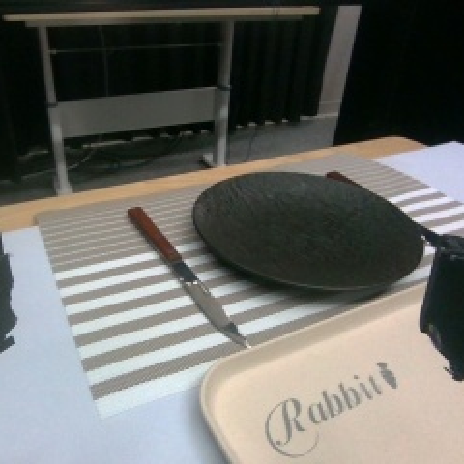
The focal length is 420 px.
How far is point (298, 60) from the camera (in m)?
2.460
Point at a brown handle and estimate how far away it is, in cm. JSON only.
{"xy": [140, 219], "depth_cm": 42.0}
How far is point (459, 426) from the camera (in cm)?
24.0
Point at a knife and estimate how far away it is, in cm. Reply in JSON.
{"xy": [207, 304], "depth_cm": 32.6}
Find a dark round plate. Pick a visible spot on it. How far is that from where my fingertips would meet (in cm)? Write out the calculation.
Where the fingertips would meet: at (211, 260), depth ≈ 11.4 cm
Dark round plate: at (296, 227), depth ≈ 41.1 cm
Ahead = object depth − fingertip depth = 41.1 − 11.4 = 29.7 cm
Right of the fingertips ≈ 10.8 cm
Down from the fingertips ≈ -1.3 cm
Total distance = √(ahead² + right² + down²) = √(29.7² + 10.8² + (-1.3)²) = 31.6 cm
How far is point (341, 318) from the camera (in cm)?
29.8
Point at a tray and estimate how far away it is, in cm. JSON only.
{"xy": [343, 393], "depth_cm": 25.7}
